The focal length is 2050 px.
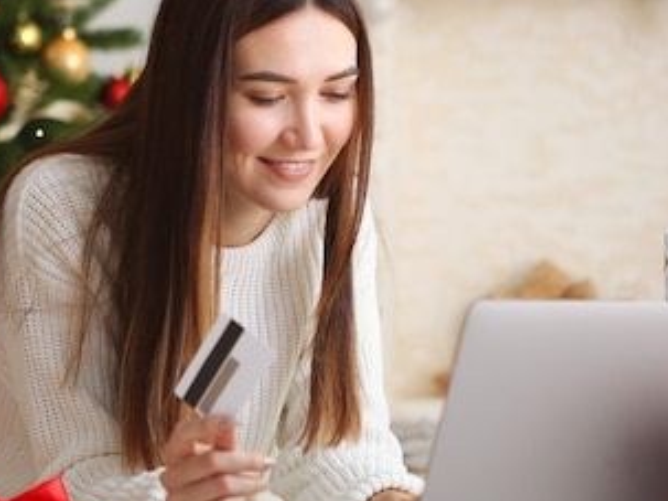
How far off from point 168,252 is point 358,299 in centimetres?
24

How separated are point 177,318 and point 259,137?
18 cm

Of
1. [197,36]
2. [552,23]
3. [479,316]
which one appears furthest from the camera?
[552,23]

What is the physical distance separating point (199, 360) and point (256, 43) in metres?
0.39

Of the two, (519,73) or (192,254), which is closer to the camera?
(192,254)

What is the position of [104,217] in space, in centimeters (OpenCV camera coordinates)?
(-22, -3, 192)

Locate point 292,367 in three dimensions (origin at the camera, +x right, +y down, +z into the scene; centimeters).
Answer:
(-4, 12, 208)

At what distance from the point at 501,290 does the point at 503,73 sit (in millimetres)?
545

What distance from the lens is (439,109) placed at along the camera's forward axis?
17.0ft

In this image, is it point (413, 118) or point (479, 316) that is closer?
point (479, 316)

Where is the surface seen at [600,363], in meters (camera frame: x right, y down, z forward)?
(0.20, 0.09, 1.58)

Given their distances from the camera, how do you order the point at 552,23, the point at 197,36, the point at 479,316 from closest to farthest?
the point at 479,316
the point at 197,36
the point at 552,23

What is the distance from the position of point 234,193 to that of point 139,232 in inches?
4.4

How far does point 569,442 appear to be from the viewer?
159 centimetres

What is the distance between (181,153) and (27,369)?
252mm

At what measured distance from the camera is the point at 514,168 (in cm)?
519

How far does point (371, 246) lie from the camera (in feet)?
6.93

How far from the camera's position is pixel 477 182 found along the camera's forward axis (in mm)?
5186

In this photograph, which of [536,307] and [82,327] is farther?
[82,327]

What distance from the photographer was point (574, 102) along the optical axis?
203 inches

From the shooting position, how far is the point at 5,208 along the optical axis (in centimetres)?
198

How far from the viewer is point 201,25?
1855 millimetres

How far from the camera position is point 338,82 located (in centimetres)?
187
